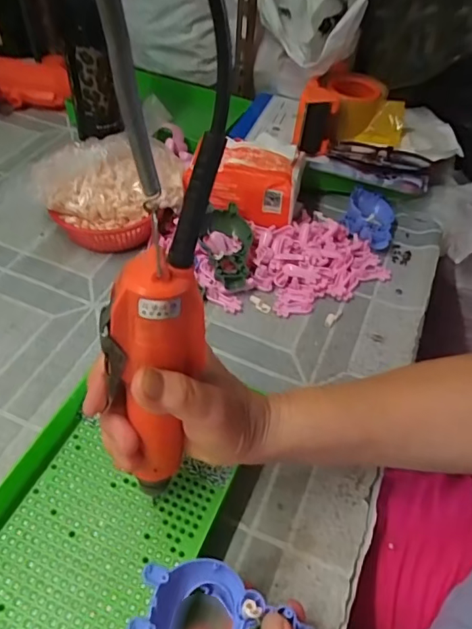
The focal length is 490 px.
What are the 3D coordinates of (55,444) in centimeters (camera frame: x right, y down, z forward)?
(-14.5, 10.4, 39.6)

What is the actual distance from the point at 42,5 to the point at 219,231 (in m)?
0.551

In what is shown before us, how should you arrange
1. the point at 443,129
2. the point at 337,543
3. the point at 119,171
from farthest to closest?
the point at 443,129
the point at 119,171
the point at 337,543

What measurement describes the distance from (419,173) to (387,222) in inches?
2.75

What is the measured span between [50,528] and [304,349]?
0.267 m

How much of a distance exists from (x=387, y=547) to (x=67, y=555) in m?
0.243

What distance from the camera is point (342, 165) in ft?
1.960

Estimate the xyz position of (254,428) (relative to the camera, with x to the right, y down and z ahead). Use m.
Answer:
(0.011, 0.068, 0.293)

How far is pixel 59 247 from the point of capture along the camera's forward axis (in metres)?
0.562

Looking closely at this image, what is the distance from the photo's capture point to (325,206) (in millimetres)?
632

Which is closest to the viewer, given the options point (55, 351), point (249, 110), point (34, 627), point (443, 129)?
point (34, 627)

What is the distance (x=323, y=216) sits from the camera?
60.6cm

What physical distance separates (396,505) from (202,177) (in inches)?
13.30

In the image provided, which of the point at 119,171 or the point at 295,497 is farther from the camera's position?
the point at 119,171

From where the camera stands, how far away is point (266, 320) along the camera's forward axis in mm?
507

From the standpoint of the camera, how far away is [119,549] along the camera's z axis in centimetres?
34.9

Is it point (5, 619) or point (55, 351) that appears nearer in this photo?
point (5, 619)

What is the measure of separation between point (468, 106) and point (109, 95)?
1.480 feet

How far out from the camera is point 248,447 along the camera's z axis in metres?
0.292

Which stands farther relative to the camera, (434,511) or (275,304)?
(275,304)

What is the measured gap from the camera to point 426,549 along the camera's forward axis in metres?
0.394

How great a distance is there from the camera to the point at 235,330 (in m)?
0.494

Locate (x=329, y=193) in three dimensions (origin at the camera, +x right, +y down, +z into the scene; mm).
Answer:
(122, -159, 639)
